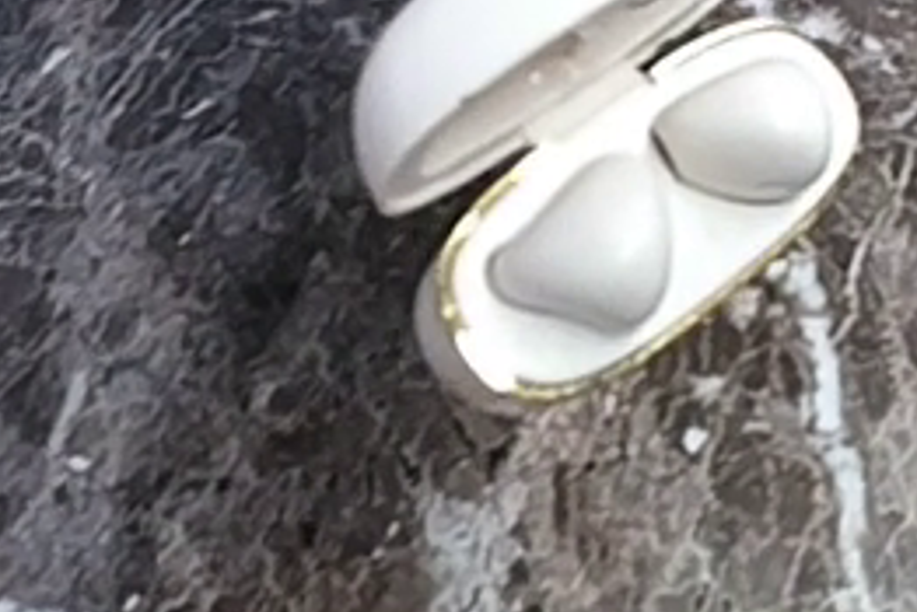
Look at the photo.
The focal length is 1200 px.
In camera coordinates, the white seated earbud at pixel (589, 264) has a depth of 4.4 inches.
Side to side, the width of the white seated earbud at pixel (589, 264) is about 0.6 inches.
The distance from the camera to the cream charging case is 4.7 inches.
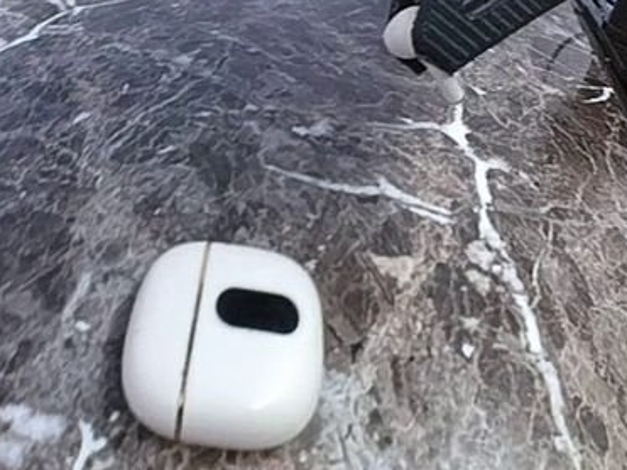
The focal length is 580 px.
In camera coordinates, the cream charging case has a depth of 4.7 inches.
Side to side, the width of the cream charging case is about 1.7 inches.
